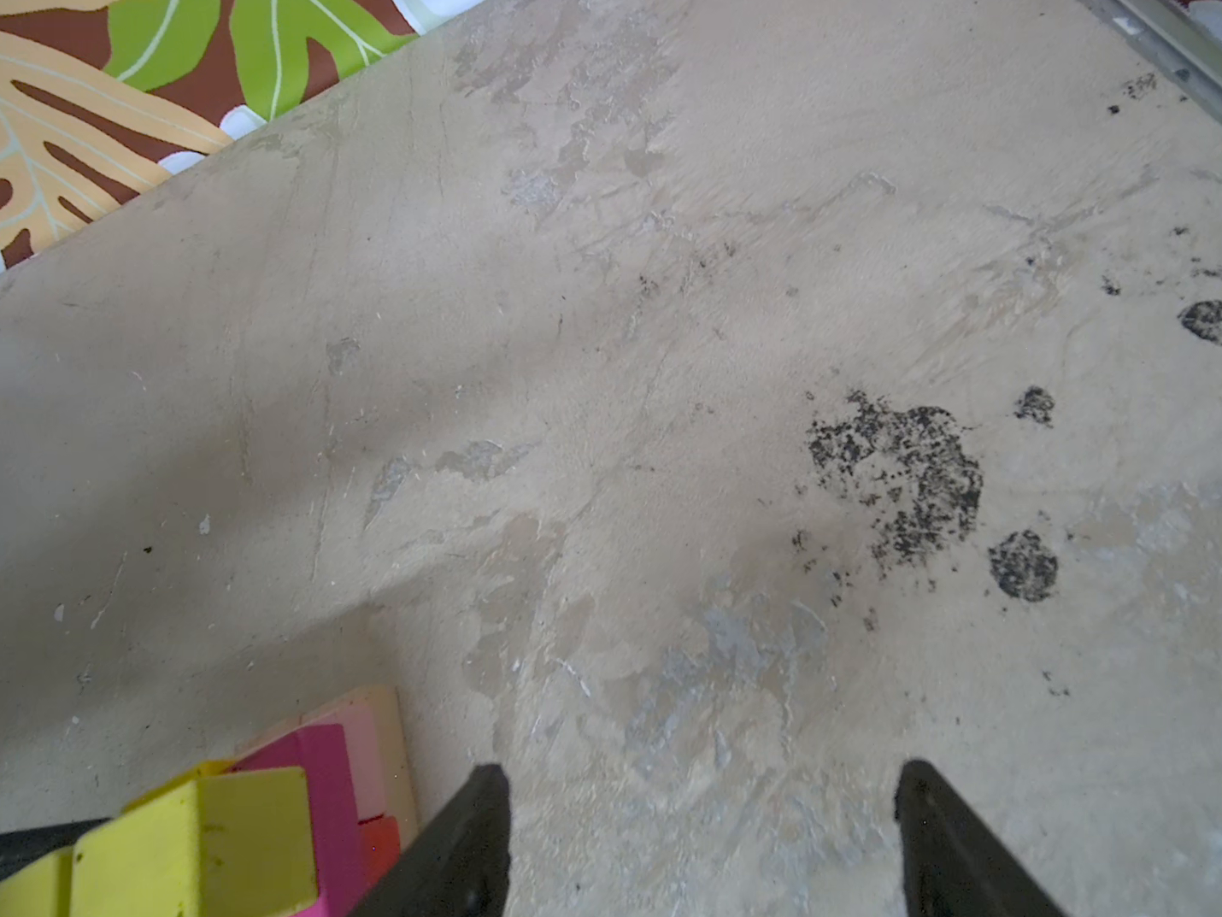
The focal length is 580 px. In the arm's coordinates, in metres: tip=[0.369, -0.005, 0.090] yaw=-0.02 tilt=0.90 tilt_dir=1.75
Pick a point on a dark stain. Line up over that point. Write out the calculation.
Dark stain: pixel (1021, 562)
Where the gripper would land: (757, 770)
Error right in the picture ≈ 0.080 m
Error up in the picture ≈ 0.052 m
Picture right, in the arm's axes = (cos(yaw), sin(yaw)) = (cos(-0.02), sin(-0.02)) = (1.000, -0.020)
Picture up, in the arm's axes = (-sin(yaw), cos(yaw)) = (0.020, 1.000)
Move = error right × picture right + error up × picture up = 0.080 × (1.000, -0.020) + 0.052 × (0.020, 1.000) = (0.081, 0.050) m
New position = tip + move = (0.369, -0.005) + (0.081, 0.050) = (0.450, 0.045) m
Distance to move = √(0.081² + 0.050²) = 0.095 m
Lined up before the move (within 0.02 m)? 0.095 ≥ 0.02, so no
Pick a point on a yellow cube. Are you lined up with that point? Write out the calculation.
Yellow cube: pixel (190, 872)
Where the gripper would land: (757, 770)
Error right in the picture ≈ -0.103 m
Error up in the picture ≈ -0.013 m
Picture right, in the arm's axes = (cos(yaw), sin(yaw)) = (cos(-0.02), sin(-0.02)) = (1.000, -0.020)
Picture up, in the arm's axes = (-sin(yaw), cos(yaw)) = (0.020, 1.000)
Move = error right × picture right + error up × picture up = -0.103 × (1.000, -0.020) + (-0.013) × (0.020, 1.000) = (-0.103, -0.011) m
New position = tip + move = (0.369, -0.005) + (-0.103, -0.011) = (0.266, -0.016) m
Distance to move = √((-0.103)² + (-0.011)²) = 0.104 m
Lined up (within 0.02 m)? 0.104 ≥ 0.02, so no
